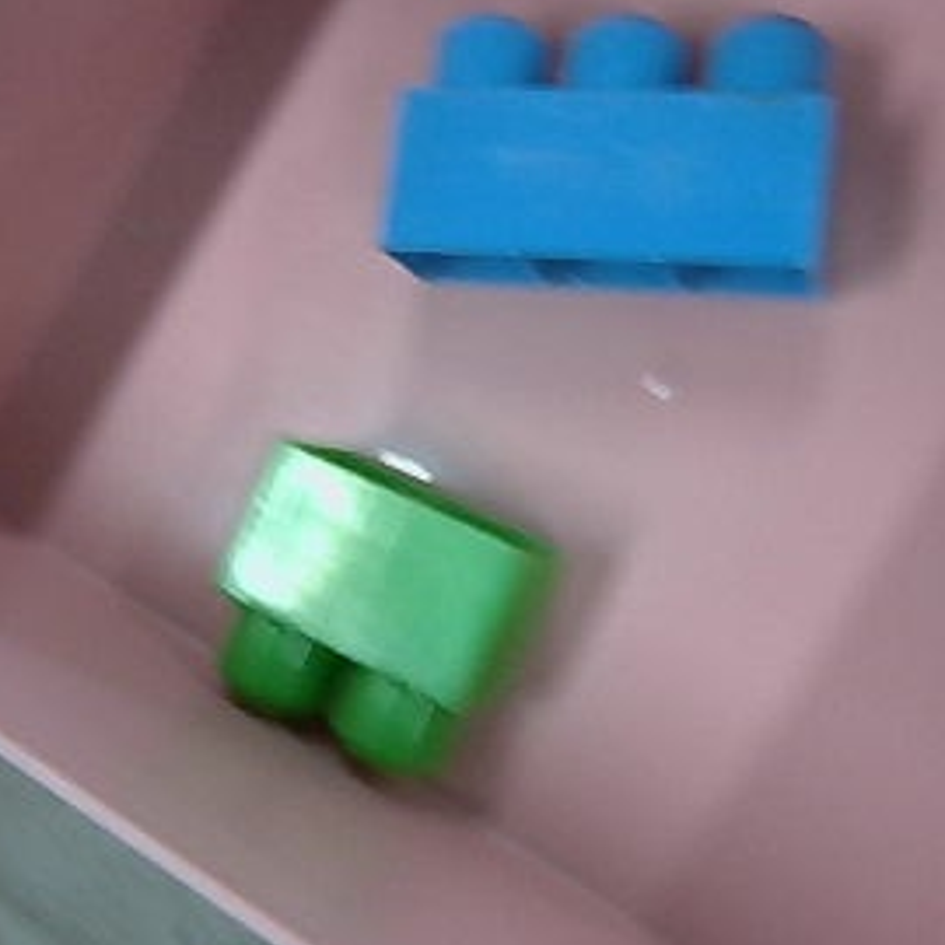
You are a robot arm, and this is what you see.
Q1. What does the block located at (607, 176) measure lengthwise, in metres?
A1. around 0.095 m

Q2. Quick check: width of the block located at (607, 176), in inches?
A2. around 2.3 in

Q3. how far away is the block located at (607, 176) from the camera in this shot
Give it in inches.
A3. around 13.6 in

